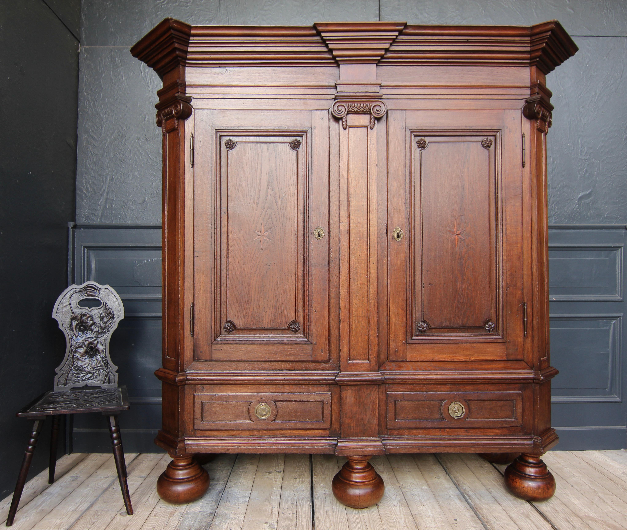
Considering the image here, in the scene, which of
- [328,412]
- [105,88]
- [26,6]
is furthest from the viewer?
[105,88]

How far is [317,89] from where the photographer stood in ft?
5.84

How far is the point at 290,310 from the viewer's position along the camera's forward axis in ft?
5.80

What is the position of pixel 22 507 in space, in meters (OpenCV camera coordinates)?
(-1.26, 1.05, 1.78)

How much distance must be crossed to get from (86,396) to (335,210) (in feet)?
4.57

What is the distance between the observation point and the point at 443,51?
5.79 feet

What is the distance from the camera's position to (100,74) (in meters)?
2.47

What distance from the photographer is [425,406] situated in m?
1.76

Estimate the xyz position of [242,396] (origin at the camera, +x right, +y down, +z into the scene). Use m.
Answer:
(-0.30, 0.56, 1.75)

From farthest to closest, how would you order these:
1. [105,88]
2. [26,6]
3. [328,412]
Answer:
[105,88] > [26,6] > [328,412]

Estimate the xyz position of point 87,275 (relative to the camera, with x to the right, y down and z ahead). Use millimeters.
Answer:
(-1323, 59, 2412)

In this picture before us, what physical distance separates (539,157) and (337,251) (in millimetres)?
981

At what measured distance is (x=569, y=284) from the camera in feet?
8.01

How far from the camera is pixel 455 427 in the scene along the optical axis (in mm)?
1755

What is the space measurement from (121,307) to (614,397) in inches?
111

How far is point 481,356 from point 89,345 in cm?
186

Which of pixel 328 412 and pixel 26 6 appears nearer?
pixel 328 412

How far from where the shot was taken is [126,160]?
246 centimetres

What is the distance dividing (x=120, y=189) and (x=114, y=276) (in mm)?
521

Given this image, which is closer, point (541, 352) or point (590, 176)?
point (541, 352)

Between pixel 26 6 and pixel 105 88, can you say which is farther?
pixel 105 88

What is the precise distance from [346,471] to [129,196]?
192 centimetres

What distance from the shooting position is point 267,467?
217cm
